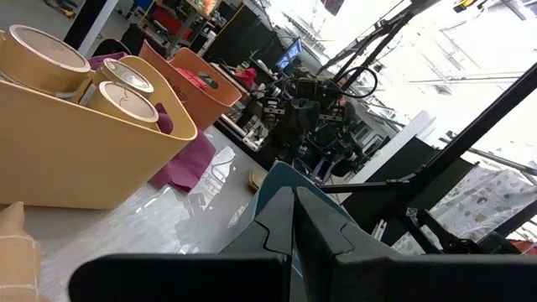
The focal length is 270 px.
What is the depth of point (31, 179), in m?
0.207
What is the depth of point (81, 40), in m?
1.976
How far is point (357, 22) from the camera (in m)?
4.301
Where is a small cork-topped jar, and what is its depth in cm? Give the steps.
Pixel: (116, 101)
Opposite edges: (94, 92), (158, 114)
Size in pixels = √((158 - 94)² + (114 - 92)²) = 68 px
Real size ≈ 5.9 cm
Depth = focal length · real size / size in pixels = 270 · 5.9 / 68 = 23.4 cm
